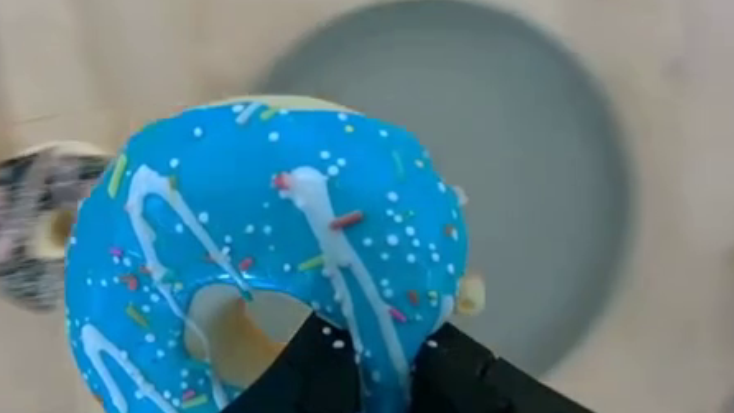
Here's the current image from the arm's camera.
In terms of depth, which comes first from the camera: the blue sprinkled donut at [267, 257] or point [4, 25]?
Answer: the blue sprinkled donut at [267, 257]
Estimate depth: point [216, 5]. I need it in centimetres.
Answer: 26.1 centimetres
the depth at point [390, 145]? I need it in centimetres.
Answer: 8.6 centimetres
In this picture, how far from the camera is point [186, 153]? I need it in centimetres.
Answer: 8.2 centimetres
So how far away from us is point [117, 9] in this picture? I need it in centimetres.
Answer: 25.5 centimetres
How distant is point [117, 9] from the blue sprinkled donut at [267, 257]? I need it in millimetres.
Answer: 230 millimetres
